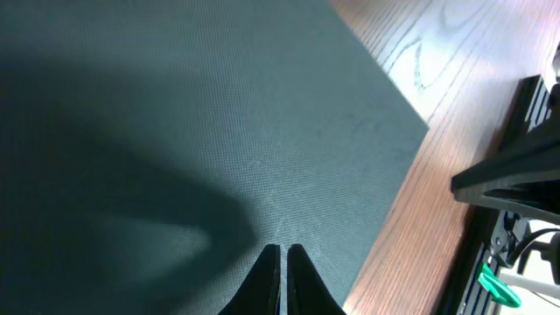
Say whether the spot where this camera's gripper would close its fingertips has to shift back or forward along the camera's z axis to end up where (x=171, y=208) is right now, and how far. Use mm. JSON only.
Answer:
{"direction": "forward", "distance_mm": 73}

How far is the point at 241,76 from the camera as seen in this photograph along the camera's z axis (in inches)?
7.97

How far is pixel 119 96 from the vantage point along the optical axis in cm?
15.8

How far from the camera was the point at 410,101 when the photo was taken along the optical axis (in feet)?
0.986

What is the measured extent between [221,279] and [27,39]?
167mm

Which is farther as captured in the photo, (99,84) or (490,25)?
(490,25)

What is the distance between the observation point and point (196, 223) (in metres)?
0.176

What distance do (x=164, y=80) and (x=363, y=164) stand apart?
17.9cm

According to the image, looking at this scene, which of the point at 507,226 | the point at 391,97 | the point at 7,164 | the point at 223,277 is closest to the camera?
the point at 7,164

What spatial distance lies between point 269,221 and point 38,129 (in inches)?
5.58

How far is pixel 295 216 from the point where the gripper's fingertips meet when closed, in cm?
12.2

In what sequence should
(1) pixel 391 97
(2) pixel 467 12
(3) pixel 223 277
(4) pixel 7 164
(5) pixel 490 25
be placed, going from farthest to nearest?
(5) pixel 490 25 → (2) pixel 467 12 → (1) pixel 391 97 → (3) pixel 223 277 → (4) pixel 7 164

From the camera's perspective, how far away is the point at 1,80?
13.5 centimetres

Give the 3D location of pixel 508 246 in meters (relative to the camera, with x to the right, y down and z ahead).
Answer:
(0.276, 0.108, 0.342)

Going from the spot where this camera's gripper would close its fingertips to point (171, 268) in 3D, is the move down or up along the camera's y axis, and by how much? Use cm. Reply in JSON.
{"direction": "down", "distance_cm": 3.0}

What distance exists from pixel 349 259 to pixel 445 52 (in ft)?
0.890

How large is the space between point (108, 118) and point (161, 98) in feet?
0.103

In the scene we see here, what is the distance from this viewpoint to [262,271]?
73 millimetres

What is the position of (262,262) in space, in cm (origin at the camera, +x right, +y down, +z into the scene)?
(-0.5, 2.9, 7.8)

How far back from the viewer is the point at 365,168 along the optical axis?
0.261 metres

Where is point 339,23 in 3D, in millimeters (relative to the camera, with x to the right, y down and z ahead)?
(51, -121, 253)

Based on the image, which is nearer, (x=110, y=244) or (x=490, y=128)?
(x=110, y=244)

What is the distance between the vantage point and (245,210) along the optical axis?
0.642 ft

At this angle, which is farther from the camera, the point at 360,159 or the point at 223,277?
the point at 360,159

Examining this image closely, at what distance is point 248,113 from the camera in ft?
0.667

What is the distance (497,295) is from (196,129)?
39.1 centimetres

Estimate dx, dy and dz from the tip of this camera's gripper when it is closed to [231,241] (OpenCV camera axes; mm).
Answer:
(-33, 21, 93)
